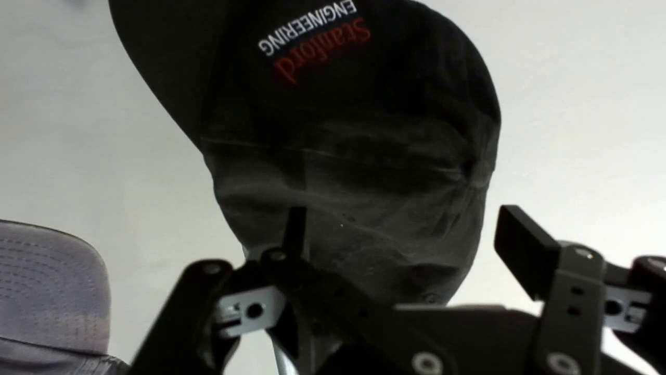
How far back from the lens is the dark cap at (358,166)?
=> Around 0.163 m.
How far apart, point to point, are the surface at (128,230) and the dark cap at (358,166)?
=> Around 0.614 m.
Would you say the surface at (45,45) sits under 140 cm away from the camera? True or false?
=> True.
